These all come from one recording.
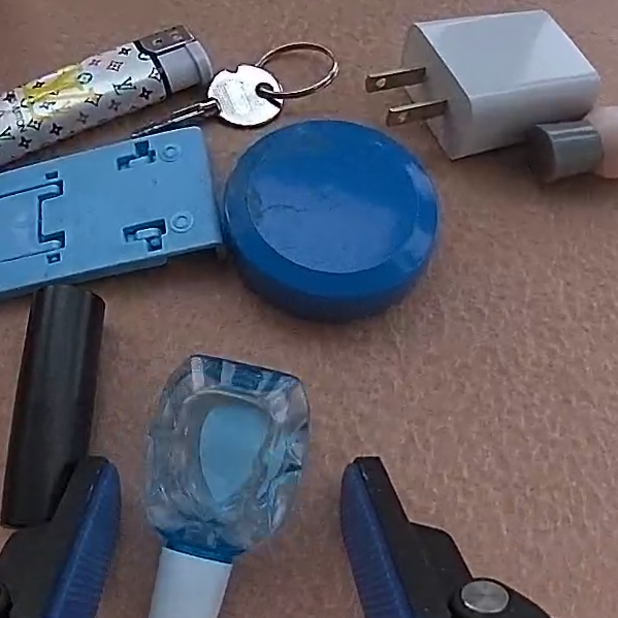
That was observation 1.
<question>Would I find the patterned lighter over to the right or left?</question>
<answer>left</answer>
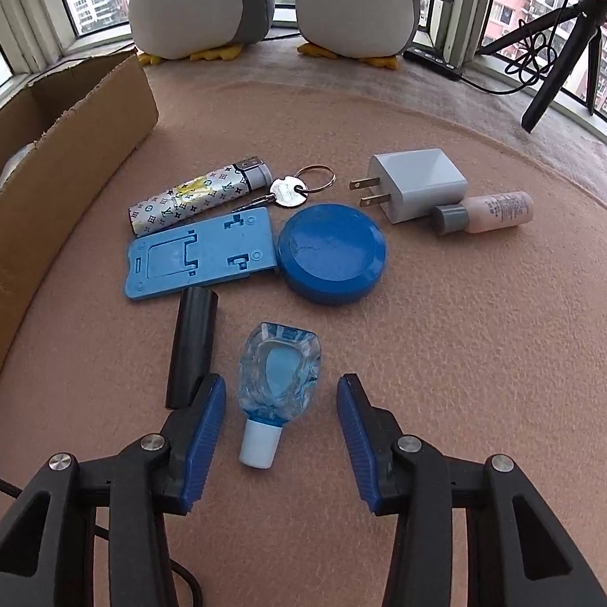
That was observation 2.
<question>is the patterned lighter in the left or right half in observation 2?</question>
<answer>left</answer>
